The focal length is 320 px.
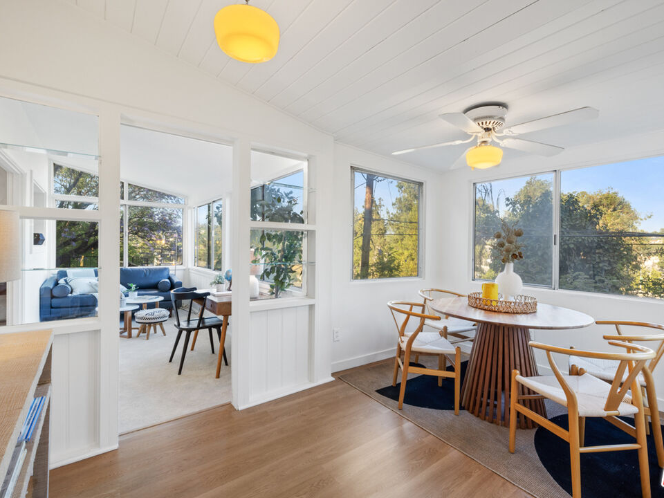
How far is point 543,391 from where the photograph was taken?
1876mm

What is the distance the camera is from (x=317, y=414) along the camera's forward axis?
2.57 metres

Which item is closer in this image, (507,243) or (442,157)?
(507,243)

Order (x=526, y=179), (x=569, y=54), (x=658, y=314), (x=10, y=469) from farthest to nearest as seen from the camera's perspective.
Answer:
(x=526, y=179) > (x=658, y=314) > (x=569, y=54) > (x=10, y=469)

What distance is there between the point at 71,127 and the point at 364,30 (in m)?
1.91

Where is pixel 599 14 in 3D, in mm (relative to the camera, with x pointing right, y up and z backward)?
(1201, 1050, -1402)

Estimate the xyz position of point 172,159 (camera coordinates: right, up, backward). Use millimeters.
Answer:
(-2469, 1395, -5146)

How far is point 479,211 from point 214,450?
3655mm

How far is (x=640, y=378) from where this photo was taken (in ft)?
6.76

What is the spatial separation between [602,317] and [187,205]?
758 cm

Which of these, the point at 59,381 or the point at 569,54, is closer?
the point at 569,54

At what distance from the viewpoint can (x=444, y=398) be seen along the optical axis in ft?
9.27

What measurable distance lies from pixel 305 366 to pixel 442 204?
2.73 metres

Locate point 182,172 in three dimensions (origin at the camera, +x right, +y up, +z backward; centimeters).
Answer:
(-264, 135, -584)

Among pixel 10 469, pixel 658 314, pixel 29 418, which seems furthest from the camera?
pixel 658 314

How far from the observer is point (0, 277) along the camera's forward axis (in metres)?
1.28

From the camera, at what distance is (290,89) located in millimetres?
2458

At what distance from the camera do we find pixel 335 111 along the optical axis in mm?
2677

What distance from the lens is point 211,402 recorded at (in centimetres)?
279

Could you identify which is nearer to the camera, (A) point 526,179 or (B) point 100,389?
(B) point 100,389

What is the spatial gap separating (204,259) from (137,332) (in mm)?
2146

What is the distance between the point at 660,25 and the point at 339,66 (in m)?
1.62

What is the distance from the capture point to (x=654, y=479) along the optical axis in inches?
71.3
